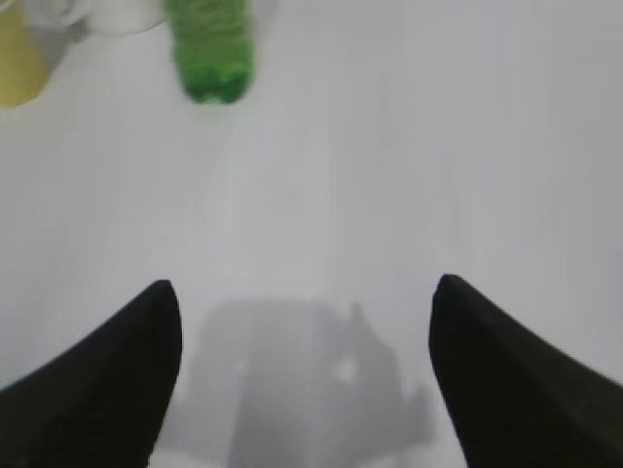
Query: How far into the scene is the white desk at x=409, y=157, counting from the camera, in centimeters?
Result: About 31.8 cm.
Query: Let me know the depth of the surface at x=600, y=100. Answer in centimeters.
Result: 34.7 cm, roughly.
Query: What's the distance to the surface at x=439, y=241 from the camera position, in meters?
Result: Its depth is about 0.287 m.
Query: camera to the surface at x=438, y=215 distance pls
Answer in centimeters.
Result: Roughly 29.6 cm from the viewpoint.
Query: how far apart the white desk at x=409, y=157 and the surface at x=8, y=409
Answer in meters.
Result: I'd say 0.279 m.
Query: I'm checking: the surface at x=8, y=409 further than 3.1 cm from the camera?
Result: yes
